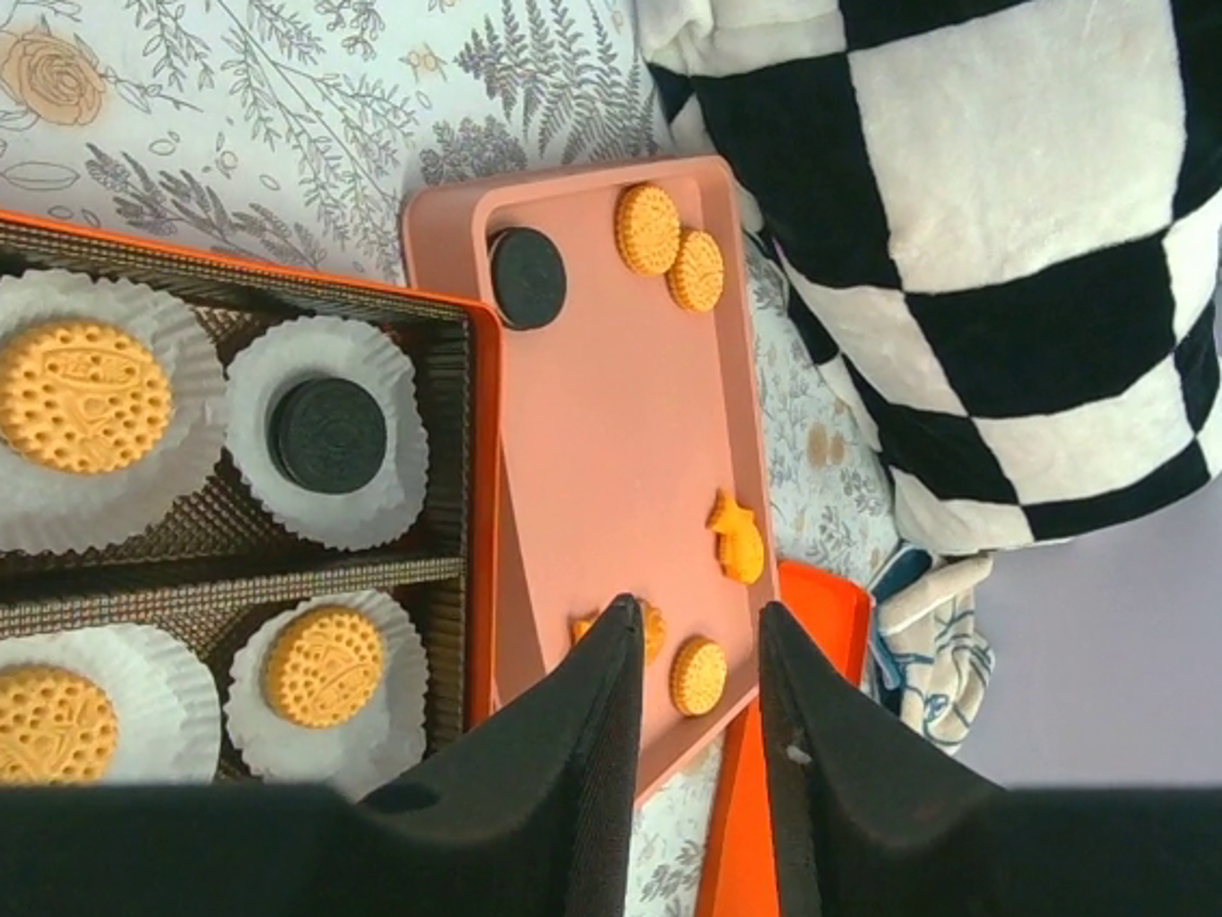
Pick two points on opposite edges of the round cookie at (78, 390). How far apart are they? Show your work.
Physical size: about 4.6 cm
Edge pixels: (78, 321), (78, 472)
Apparent size = 472 - 321 = 151 px
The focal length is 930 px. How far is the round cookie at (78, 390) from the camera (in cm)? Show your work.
Distance = focal length * physical size / apparent size = 930 * 4.6 / 151 = 28.3 cm
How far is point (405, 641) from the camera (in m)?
0.391
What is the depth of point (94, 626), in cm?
26.4
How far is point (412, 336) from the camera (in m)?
0.389
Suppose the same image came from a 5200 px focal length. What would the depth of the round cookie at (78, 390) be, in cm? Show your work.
Distance = focal length * physical size / apparent size = 5200 * 4.6 / 151 = 158.4 cm
